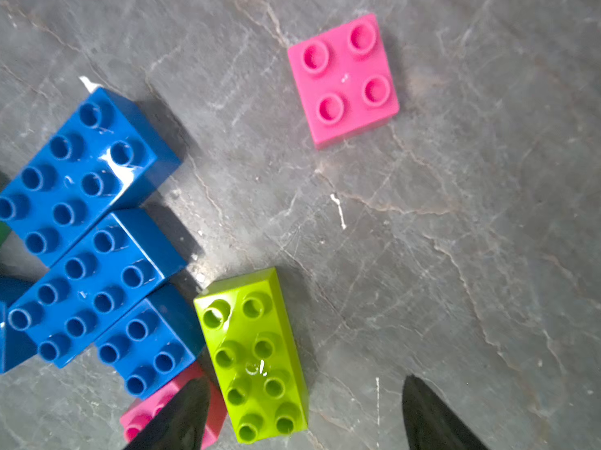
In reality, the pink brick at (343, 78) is 3.3 centimetres wide.
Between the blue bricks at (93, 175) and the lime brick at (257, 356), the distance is 8.7 centimetres.
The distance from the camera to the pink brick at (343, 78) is 9.6 centimetres.
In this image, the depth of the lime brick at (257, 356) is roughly 10.7 centimetres.
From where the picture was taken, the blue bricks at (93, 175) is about 9.9 centimetres away.
